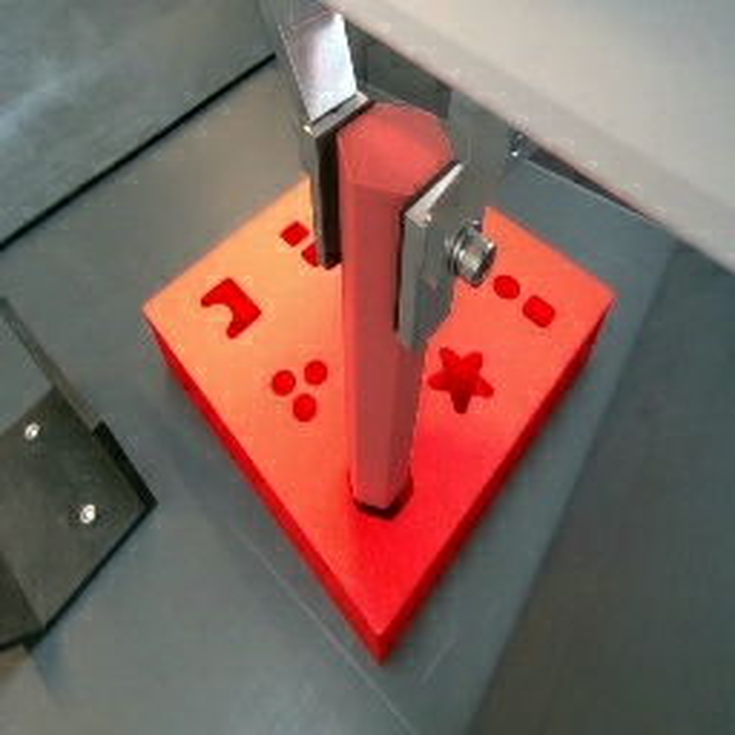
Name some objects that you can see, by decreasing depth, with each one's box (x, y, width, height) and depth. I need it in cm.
1. red board with holes: [144, 184, 468, 476]; 29.6 cm
2. black metal bracket: [0, 299, 155, 350]; 29.1 cm

